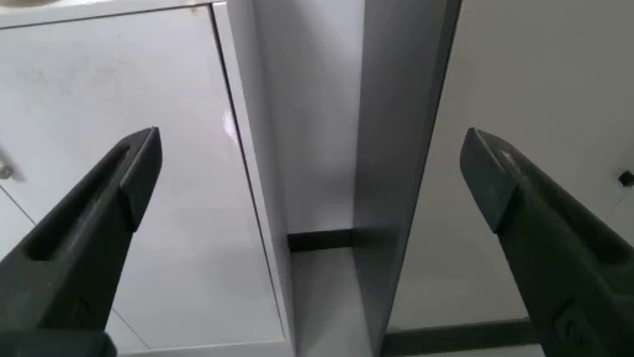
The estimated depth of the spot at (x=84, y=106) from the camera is 38.2 cm.
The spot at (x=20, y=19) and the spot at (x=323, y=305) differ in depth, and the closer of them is the spot at (x=20, y=19).
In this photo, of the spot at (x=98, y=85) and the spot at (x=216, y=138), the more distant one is the spot at (x=216, y=138).
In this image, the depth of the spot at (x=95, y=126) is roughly 40.4 cm.
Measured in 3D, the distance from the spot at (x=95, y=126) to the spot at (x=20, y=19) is 12.7 cm.
